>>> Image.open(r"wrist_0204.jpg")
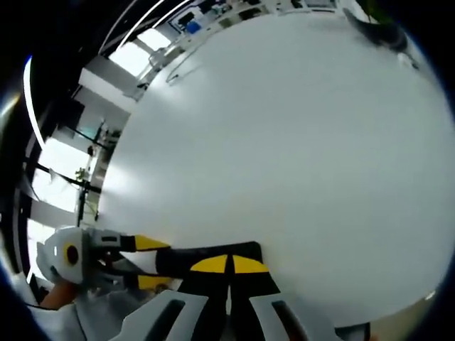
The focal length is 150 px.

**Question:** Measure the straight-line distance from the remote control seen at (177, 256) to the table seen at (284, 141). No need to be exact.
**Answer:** 18 centimeters

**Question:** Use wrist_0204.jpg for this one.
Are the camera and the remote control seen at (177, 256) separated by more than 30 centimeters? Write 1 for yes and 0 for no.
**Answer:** 0

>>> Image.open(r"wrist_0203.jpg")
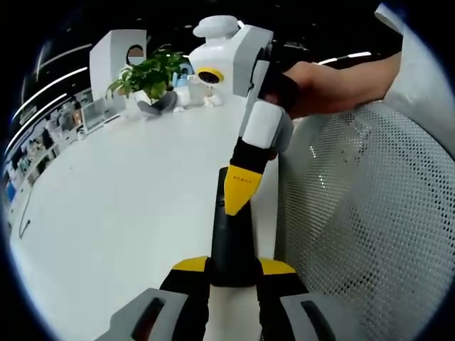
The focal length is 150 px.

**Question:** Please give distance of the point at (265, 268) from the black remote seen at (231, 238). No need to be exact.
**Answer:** 4 centimeters

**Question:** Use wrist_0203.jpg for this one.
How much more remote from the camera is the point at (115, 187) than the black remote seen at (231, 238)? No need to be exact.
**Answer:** 6 centimeters

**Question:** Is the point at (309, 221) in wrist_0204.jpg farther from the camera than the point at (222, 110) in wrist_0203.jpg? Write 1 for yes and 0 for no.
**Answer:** 0

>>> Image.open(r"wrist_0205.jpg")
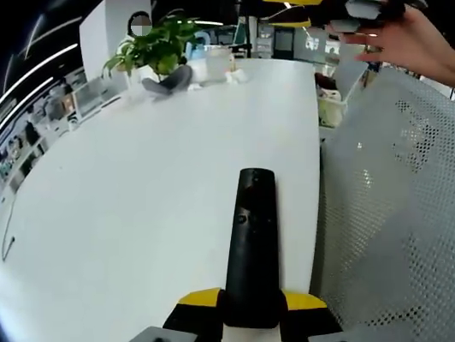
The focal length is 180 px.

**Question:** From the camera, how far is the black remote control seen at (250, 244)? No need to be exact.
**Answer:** 11 centimeters

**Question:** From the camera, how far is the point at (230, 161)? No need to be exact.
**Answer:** 23 centimeters

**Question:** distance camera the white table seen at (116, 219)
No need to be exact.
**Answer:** 18 centimeters

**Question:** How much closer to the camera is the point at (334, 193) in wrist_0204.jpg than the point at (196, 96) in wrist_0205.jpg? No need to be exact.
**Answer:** 37 centimeters

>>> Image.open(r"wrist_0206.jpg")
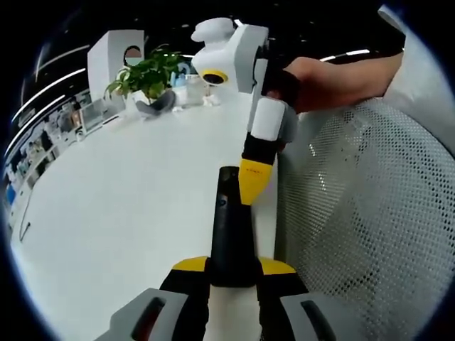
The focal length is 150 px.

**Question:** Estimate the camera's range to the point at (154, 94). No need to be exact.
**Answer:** 50 centimeters

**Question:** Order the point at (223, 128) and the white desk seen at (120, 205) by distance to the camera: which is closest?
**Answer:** the white desk seen at (120, 205)

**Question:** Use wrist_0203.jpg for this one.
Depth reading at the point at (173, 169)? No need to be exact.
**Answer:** 22 centimeters

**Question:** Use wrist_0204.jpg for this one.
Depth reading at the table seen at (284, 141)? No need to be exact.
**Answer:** 15 centimeters

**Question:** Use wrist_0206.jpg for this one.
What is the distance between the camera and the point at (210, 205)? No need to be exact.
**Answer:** 17 centimeters

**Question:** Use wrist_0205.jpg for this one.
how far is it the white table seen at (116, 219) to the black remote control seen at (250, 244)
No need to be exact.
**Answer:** 16 centimeters

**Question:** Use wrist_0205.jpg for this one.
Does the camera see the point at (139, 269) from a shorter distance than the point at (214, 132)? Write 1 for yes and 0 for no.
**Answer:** 1

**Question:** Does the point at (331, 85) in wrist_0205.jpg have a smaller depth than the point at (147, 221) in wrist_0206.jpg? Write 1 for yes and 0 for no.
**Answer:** 0

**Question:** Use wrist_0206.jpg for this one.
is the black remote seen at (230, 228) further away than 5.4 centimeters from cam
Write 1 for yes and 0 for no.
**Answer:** 1

